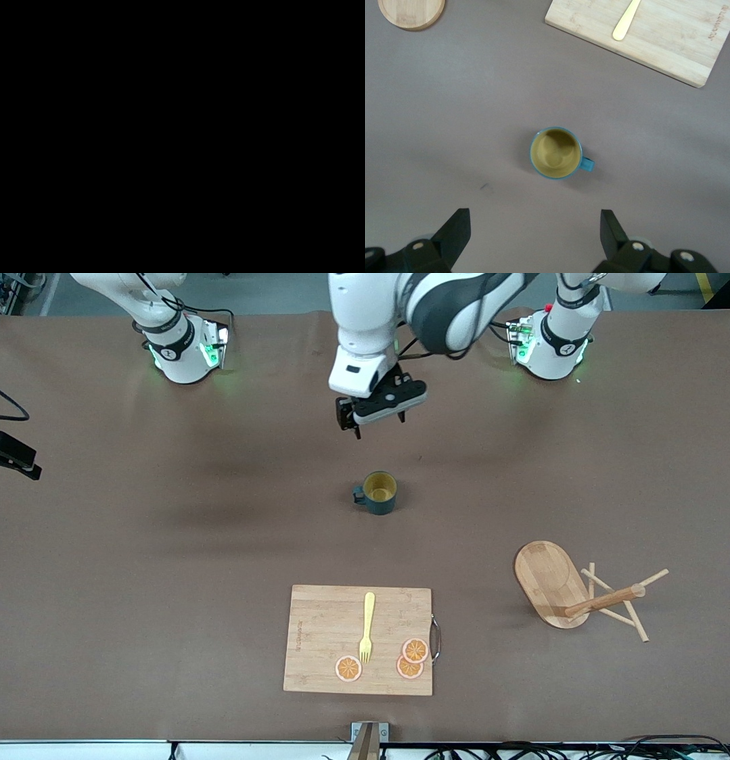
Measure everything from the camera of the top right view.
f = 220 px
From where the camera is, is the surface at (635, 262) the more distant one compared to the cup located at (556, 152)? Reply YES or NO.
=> NO
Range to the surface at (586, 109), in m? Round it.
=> It's roughly 0.44 meters from the lens.
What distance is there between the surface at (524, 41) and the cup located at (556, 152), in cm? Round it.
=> Straight line: 23 centimeters.
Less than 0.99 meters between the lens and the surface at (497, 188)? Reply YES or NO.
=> YES
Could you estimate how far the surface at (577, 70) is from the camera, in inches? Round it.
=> Depth: 17 inches.
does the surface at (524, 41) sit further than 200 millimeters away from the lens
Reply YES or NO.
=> YES
